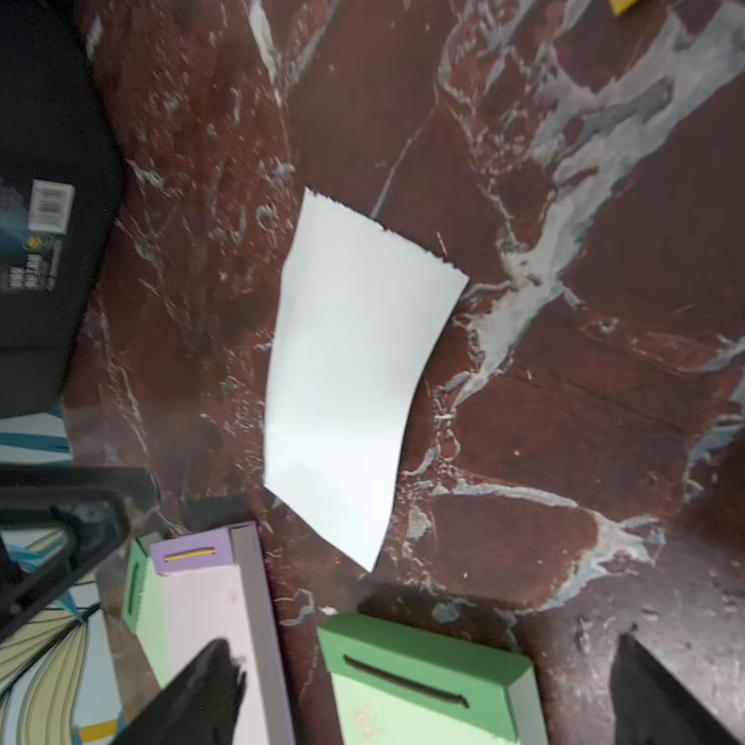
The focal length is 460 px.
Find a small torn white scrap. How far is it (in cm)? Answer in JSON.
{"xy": [368, 293], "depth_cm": 17.5}
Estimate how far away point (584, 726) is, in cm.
14.0
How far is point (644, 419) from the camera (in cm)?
11.8
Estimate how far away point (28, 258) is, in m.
0.32
